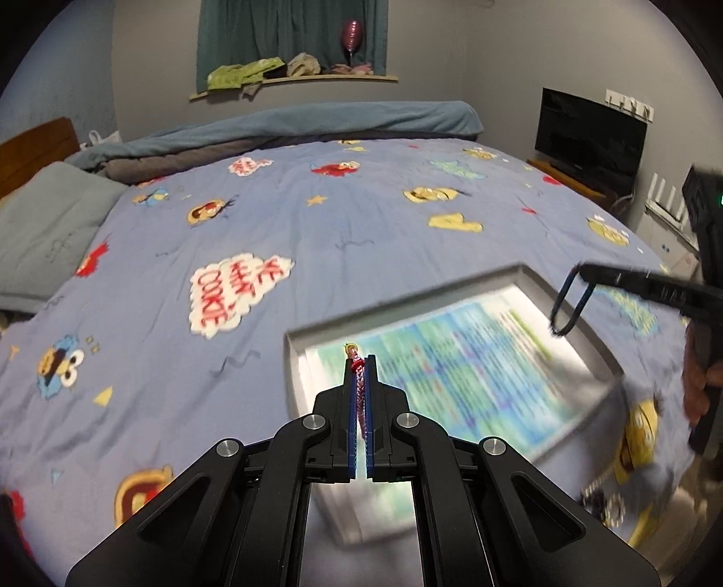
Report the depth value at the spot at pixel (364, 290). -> ~33.4 cm
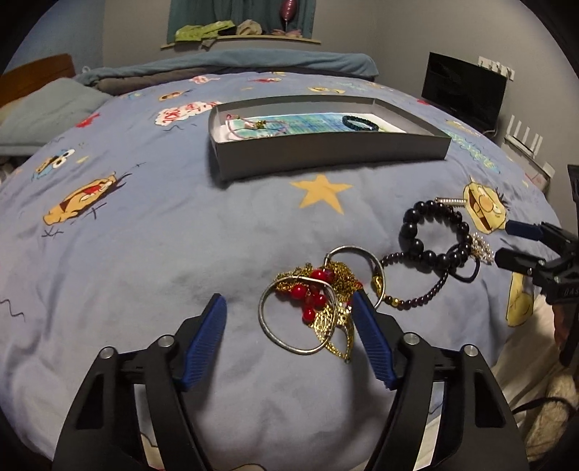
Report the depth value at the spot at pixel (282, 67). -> ~94.8 cm
